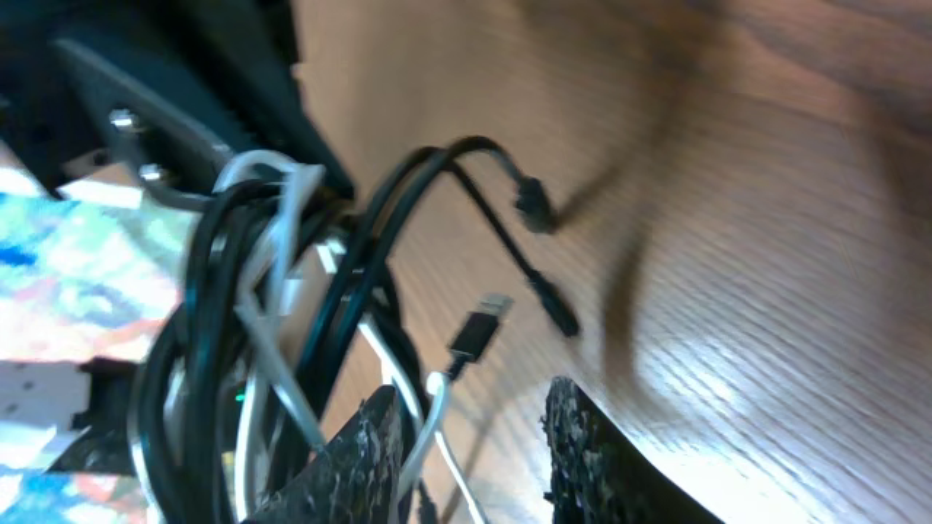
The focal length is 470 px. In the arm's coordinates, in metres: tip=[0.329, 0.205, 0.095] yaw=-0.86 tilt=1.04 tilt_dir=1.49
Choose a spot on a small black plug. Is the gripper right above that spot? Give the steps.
Small black plug: pixel (532, 203)
Spot straight below the gripper: (695, 410)
Gap right in the image ≈ -0.058 m
Gap up in the image ≈ 0.087 m
Image right, in the arm's axes = (cos(yaw), sin(yaw)) = (cos(-0.86), sin(-0.86)) = (0.652, -0.758)
Image up, in the arm's axes = (-sin(yaw), cos(yaw)) = (0.758, 0.652)
Move = gap right × image right + gap up × image up = -0.058 × (0.652, -0.758) + 0.087 × (0.758, 0.652) = (0.028, 0.101) m
New position = tip + move = (0.329, 0.205) + (0.028, 0.101) = (0.357, 0.306) m
Length of the move = √(0.028² + 0.101²) = 0.105 m
Lined up (within 0.02 m)? 0.105 ≥ 0.02, so no
